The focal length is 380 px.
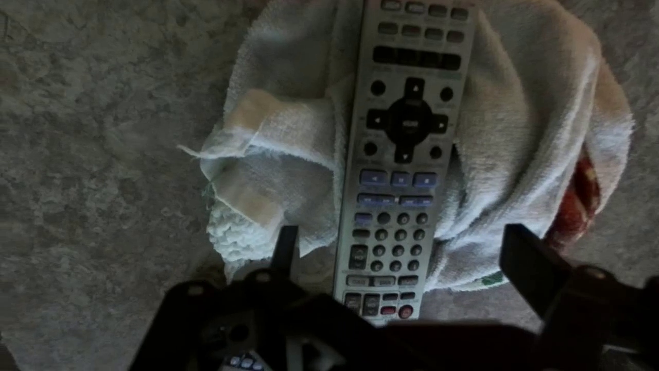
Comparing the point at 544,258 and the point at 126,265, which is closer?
the point at 544,258

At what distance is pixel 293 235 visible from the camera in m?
0.143

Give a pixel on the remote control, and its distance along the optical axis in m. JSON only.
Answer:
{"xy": [406, 128], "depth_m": 0.172}

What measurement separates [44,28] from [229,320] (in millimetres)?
174

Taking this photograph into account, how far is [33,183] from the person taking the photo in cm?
21.4

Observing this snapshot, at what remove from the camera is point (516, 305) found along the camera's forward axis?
12.48 inches

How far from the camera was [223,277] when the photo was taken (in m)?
0.262

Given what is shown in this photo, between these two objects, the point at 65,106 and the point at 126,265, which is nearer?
the point at 65,106

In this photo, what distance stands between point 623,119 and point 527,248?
0.365ft

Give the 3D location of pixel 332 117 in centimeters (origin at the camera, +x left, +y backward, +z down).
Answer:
(0.0, -17.9, -3.4)

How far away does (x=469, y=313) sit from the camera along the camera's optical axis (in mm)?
313

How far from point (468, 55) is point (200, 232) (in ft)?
0.608

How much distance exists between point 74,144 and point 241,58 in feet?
0.352

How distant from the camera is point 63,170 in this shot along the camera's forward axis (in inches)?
8.40

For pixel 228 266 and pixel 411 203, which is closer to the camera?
pixel 411 203

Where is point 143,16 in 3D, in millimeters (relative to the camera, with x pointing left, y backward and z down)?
(93, -186, -85)

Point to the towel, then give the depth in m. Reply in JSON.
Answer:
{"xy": [509, 133], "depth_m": 0.181}

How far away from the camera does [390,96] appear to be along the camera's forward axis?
6.59 inches

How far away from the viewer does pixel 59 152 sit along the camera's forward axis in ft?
0.685
